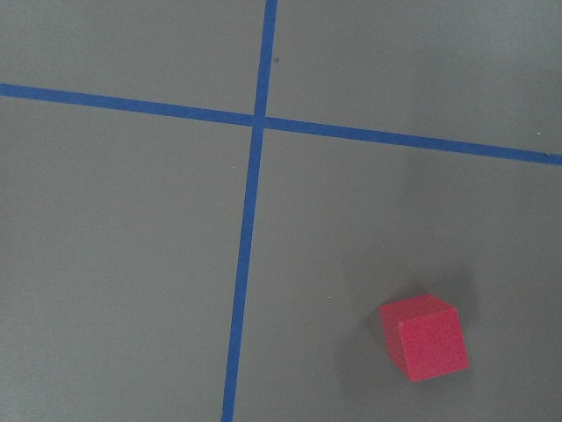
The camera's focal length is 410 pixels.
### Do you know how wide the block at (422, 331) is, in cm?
roughly 6.5cm

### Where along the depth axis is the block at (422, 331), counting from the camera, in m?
roughly 0.316m

